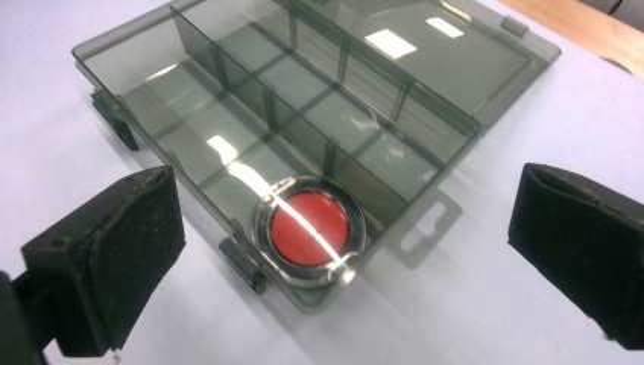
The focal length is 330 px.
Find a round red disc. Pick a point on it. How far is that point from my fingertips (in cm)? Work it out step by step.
Where the fingertips would meet: pixel (347, 201), depth ≈ 11.2 cm
Round red disc: pixel (298, 247), depth ≈ 17.5 cm
Ahead = object depth - fingertip depth = 17.5 - 11.2 = 6.3 cm
Right of the fingertips ≈ -2.1 cm
Down from the fingertips ≈ 2.8 cm
Straight-line distance = √(ahead² + right² + down²) = √(6.3² + (-2.1)² + 2.8²) = 7.2 cm
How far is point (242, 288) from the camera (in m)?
0.170
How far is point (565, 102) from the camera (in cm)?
24.1
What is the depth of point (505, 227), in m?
0.192
